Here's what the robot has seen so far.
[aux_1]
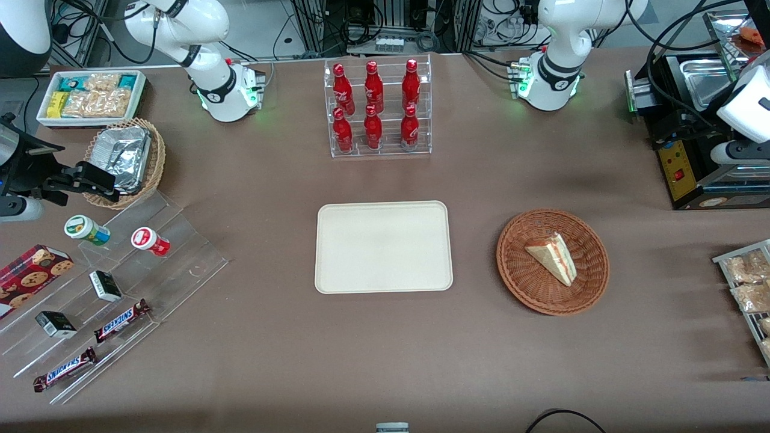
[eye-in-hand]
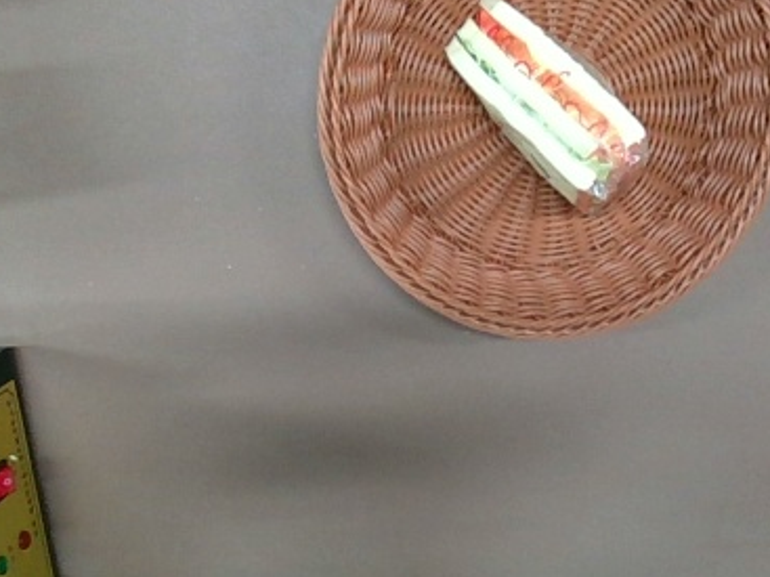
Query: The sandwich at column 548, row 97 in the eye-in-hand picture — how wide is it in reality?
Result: Roughly 5.5 centimeters.
